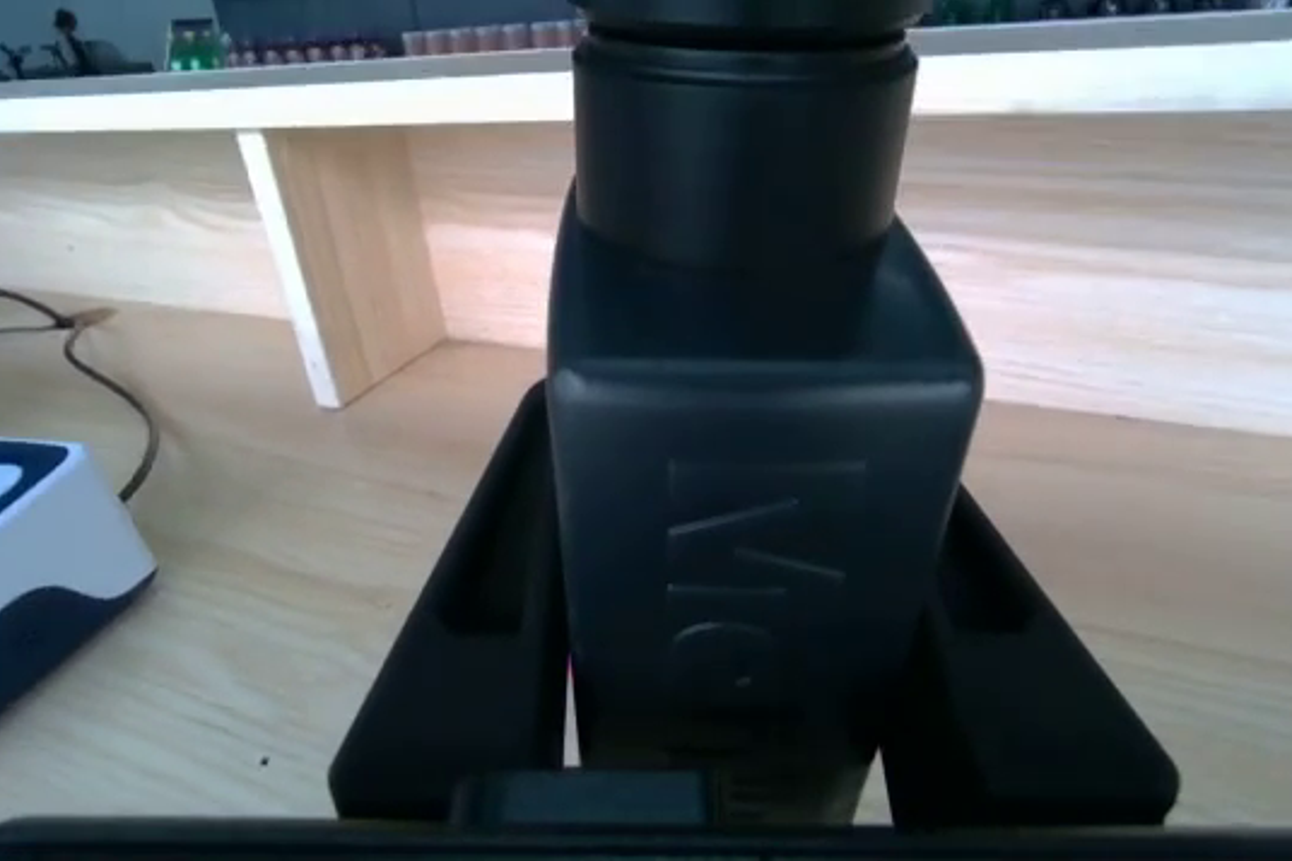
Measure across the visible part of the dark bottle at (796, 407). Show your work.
True size ≈ 3.4 cm
Edge pixels: (550, 407), (977, 407)
Size in the image = 977 - 550 = 427 px
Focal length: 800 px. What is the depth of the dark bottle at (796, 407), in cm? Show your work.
Depth = focal length · true size / size in the image = 800 · 3.4 / 427 = 6.4 cm
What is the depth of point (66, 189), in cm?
59.2
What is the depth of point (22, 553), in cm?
26.7
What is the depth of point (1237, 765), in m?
0.222
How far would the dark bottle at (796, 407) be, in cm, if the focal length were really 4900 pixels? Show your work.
Depth = focal length · true size / size in the image = 4900 · 3.4 / 427 = 39.0 cm
